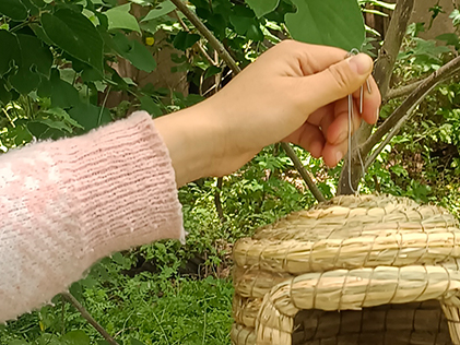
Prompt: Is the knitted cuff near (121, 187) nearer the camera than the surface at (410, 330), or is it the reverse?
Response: knitted cuff near (121, 187)

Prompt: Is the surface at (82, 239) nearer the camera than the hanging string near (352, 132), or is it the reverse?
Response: surface at (82, 239)

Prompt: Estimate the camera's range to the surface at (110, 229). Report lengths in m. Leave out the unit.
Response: 0.735

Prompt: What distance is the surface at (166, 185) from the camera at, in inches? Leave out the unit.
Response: 29.6

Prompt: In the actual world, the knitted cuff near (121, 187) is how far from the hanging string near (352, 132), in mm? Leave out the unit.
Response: 213

